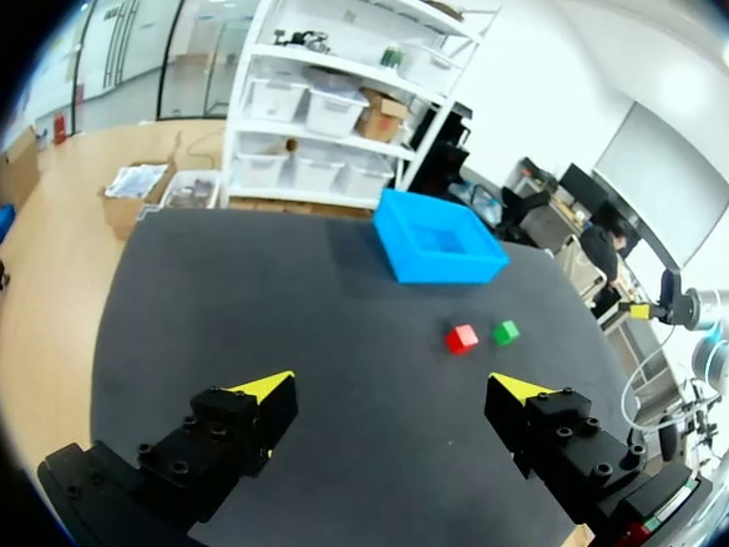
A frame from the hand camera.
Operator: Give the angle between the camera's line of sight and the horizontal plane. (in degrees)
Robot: 43
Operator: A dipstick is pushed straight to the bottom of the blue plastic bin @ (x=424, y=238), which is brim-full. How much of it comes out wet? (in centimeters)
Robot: 6.6
